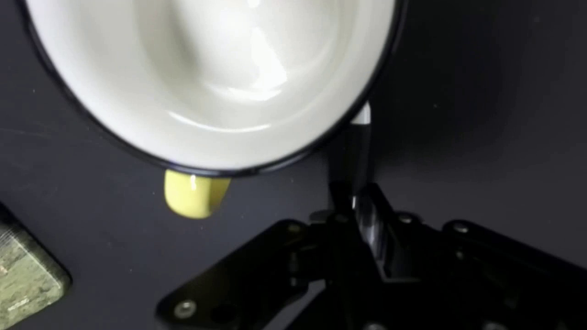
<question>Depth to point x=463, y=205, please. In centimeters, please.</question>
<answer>19.4 cm.</answer>
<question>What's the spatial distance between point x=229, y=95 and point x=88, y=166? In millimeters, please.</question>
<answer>98 mm.</answer>
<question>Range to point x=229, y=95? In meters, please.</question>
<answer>0.163 m.</answer>
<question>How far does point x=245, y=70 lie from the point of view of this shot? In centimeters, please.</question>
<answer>16.4 cm.</answer>
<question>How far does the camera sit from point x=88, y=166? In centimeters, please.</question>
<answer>19.3 cm.</answer>
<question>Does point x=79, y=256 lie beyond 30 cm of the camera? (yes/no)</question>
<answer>No.</answer>
